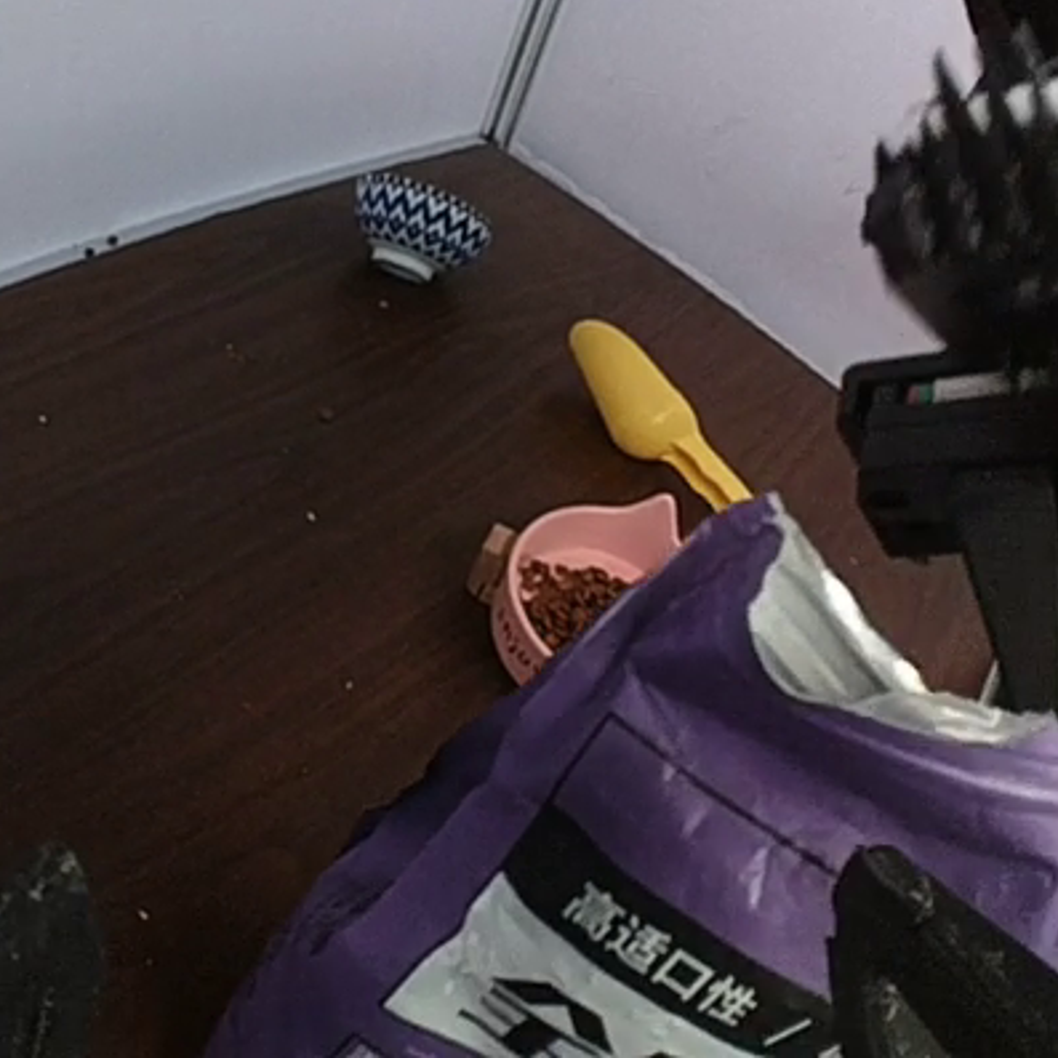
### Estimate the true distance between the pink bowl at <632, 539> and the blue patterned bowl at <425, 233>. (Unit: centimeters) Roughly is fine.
28

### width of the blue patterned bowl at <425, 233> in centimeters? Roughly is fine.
10

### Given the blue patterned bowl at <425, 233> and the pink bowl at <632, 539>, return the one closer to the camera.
pink bowl

